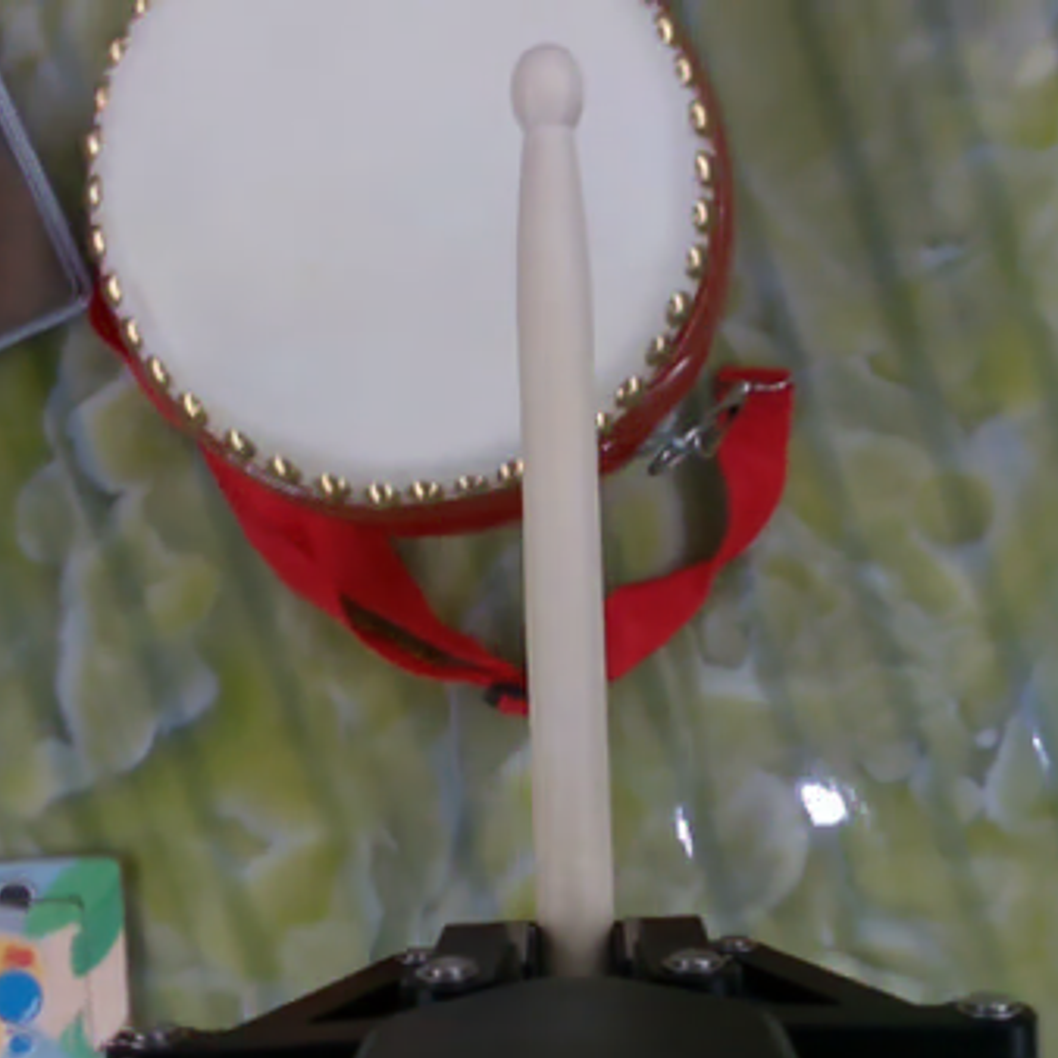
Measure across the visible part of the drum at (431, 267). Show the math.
Real size ≈ 16.7 cm
Edge pixels: (98, 267), (724, 267)
Apparent size = 724 − 98 = 626 px
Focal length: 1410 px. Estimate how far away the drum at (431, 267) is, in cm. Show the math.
Distance from the camera = focal length × real size / apparent size = 1410 × 16.7 / 626 = 37.6 cm
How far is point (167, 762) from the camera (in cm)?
49.1
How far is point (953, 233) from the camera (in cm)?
47.9
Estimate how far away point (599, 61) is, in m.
0.367
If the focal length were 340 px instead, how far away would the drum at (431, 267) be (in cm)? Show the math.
Distance from the camera = focal length × real size / apparent size = 340 × 16.7 / 626 = 9.1 cm
